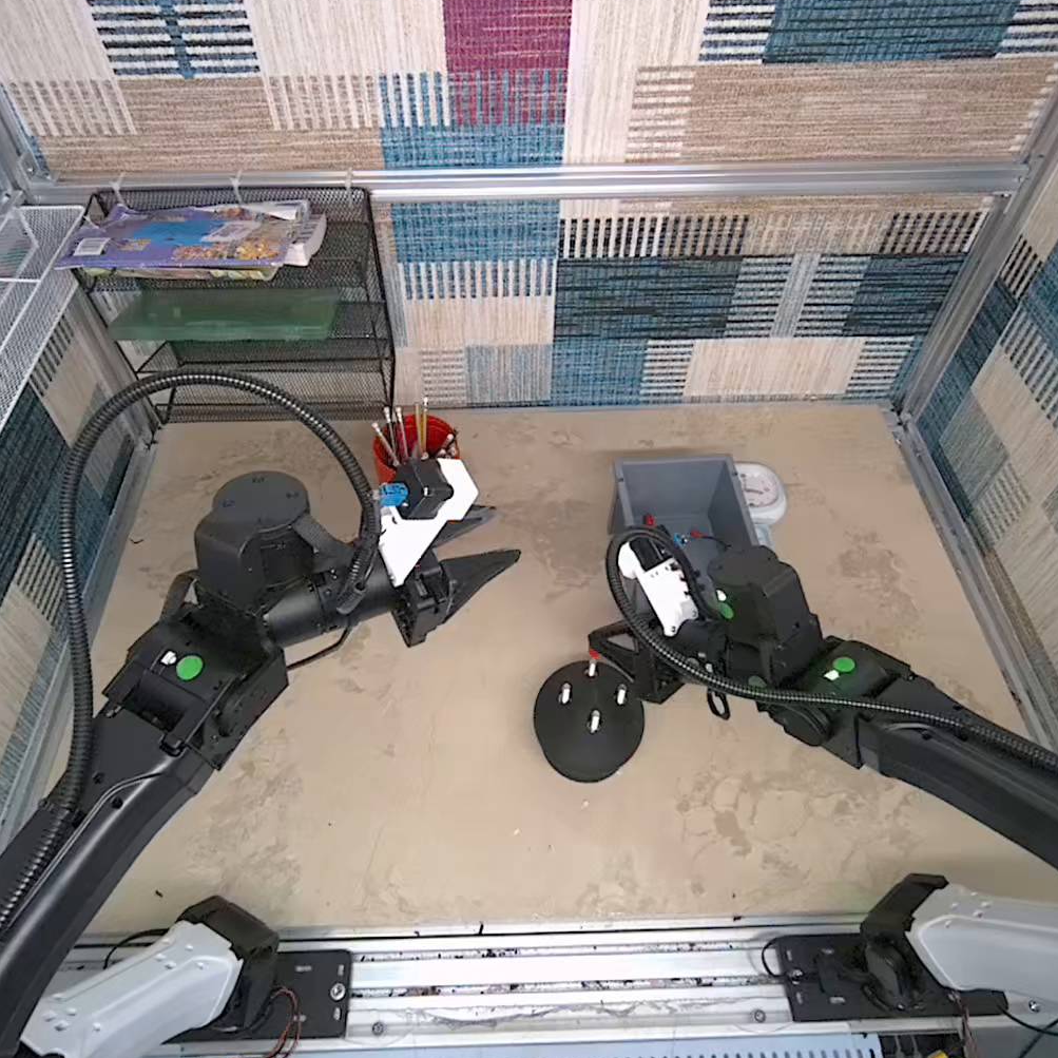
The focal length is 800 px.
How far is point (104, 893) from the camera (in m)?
0.440
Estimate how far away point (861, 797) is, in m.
0.865
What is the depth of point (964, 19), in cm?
84.1
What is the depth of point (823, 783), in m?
0.879
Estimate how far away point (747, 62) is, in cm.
86.9
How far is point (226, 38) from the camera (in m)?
0.835
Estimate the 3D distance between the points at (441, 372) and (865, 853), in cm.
82.4
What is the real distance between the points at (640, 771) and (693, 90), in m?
0.758
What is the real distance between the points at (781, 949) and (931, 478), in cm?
73.7
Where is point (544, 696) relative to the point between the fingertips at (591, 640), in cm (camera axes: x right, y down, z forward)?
-4.2, 7.3, 6.7
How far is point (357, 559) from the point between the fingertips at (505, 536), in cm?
12.5
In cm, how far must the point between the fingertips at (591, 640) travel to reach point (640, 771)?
19.3
